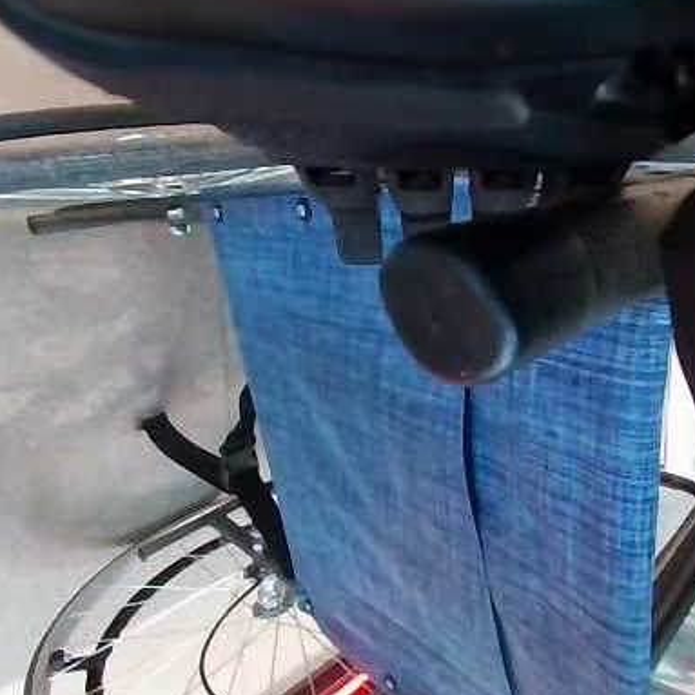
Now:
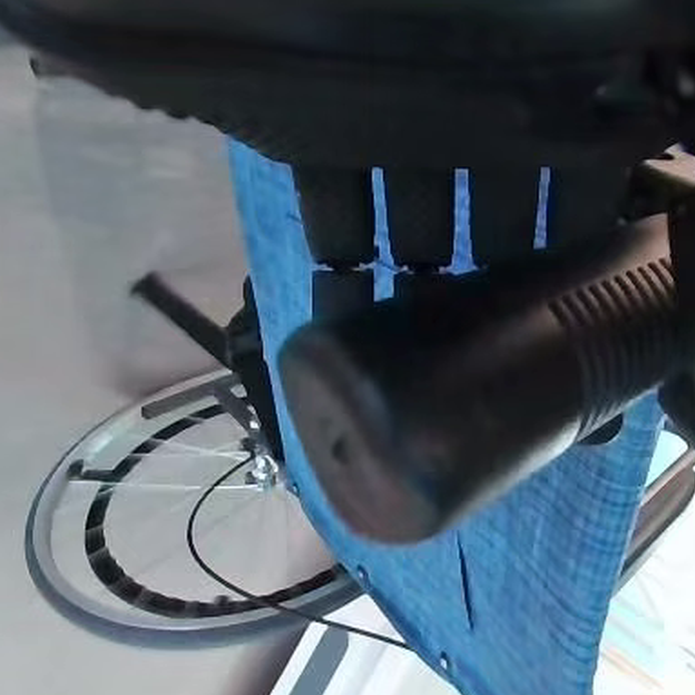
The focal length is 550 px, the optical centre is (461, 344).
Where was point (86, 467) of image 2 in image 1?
[81, 624]
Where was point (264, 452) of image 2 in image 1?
[271, 574]
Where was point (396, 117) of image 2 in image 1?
on the gripper
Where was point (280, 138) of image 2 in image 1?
on the gripper
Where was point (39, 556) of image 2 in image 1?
out of view
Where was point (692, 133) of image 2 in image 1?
on the gripper
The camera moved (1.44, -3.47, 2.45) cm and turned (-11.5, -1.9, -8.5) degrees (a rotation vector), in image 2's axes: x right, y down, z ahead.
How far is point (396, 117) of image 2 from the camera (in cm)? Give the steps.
In image 1: it moves with the camera, so can't triangulate
Estimated depth ≈ 6.2 cm
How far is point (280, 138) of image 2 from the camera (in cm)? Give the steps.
In image 1: it moves with the camera, so can't triangulate
Estimated depth ≈ 6.6 cm
